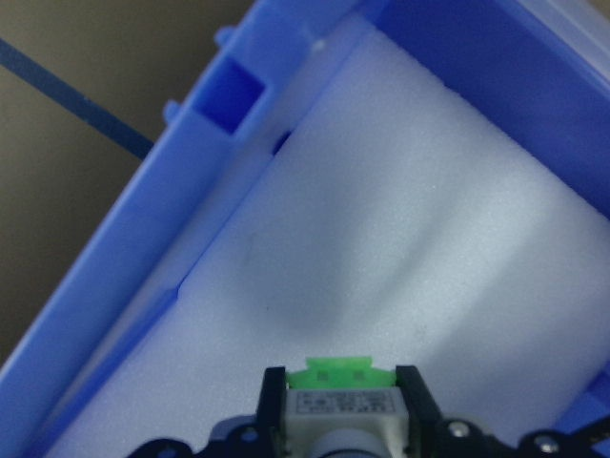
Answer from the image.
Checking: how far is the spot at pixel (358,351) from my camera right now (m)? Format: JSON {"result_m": 0.218}
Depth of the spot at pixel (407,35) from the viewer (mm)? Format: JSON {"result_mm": 187}
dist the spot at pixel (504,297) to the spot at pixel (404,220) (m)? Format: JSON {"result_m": 0.063}
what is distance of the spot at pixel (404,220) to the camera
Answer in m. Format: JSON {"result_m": 0.209}
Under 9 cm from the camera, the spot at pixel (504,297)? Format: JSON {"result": false}
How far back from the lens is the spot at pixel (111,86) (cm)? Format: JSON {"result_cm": 20.2}
